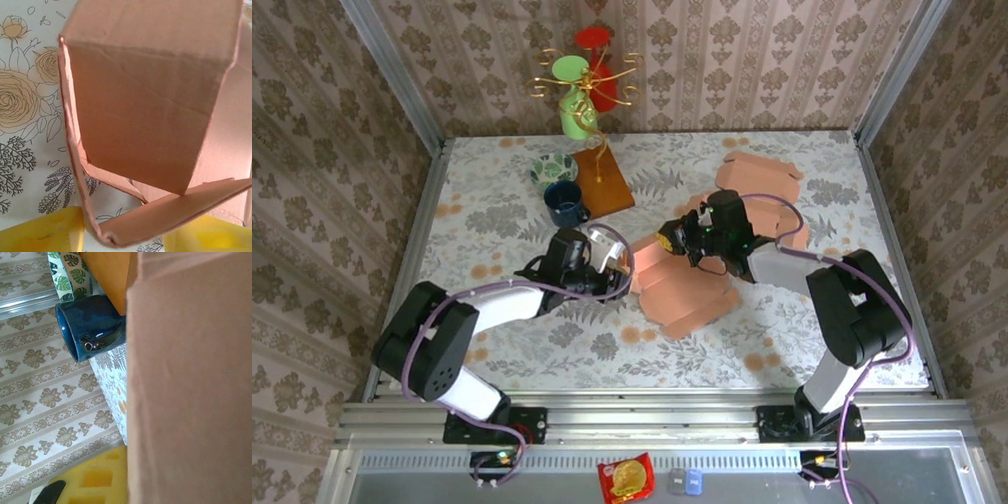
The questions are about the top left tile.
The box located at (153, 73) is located 0.063 meters from the end effector's fingertips.
